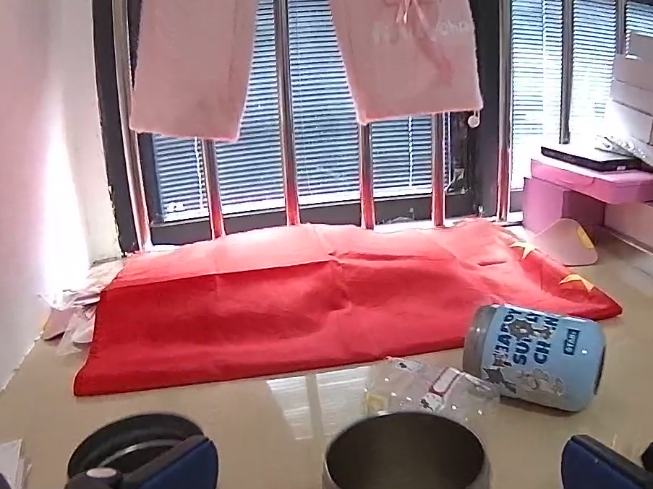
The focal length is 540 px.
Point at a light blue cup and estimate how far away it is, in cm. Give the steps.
Location: (539, 358)
Opposite edges: (464, 342), (602, 370)
Size in the image = sqrt((602 - 464)^2 + (370 - 342)^2) = 141 px
Actual size: about 12.1 cm
Distance = focal length * actual size / size in the image = 540 * 12.1 / 141 = 46.3 cm
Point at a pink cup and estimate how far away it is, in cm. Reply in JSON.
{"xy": [403, 479], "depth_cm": 28.0}
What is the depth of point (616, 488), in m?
0.110
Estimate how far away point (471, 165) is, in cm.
104.0
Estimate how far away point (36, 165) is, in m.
0.662
